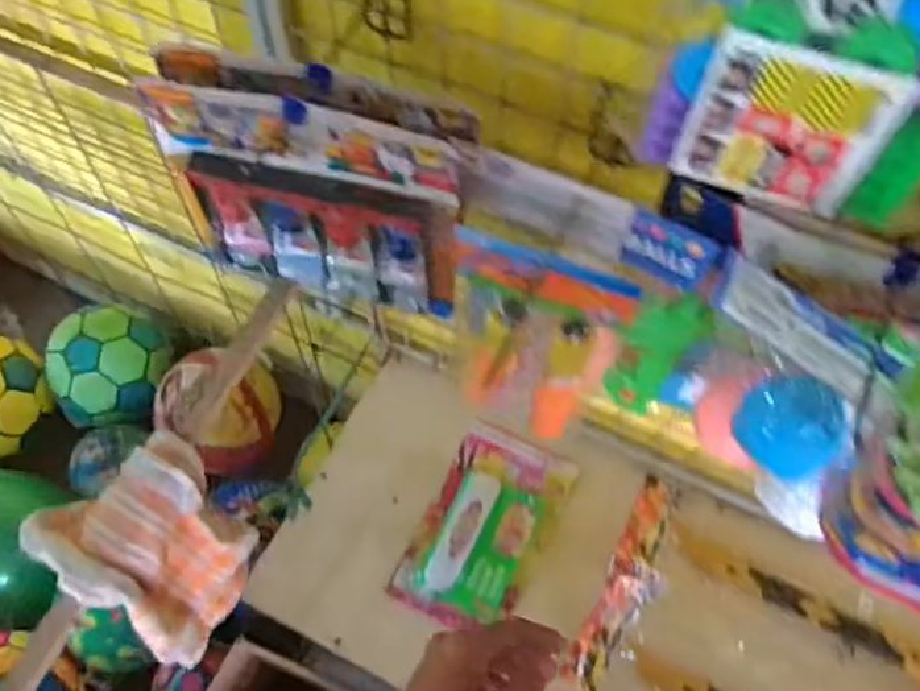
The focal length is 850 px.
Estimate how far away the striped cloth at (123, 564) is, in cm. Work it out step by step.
Edge pixels: (72, 503), (191, 668)
Actual span ≈ 18.6 cm
Span in the image = √((191 − 72)² + (668 − 503)²) = 203 px
Depth = focal length × actual span ÷ span in the image = 850 × 18.6 ÷ 203 = 77.9 cm
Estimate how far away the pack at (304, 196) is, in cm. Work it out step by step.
Edge pixels: (142, 98), (465, 168)
Actual span ≈ 25.4 cm
Span in the image = √((465 − 142)² + (168 − 98)²) = 330 px
Depth = focal length × actual span ÷ span in the image = 850 × 25.4 ÷ 330 = 65.4 cm
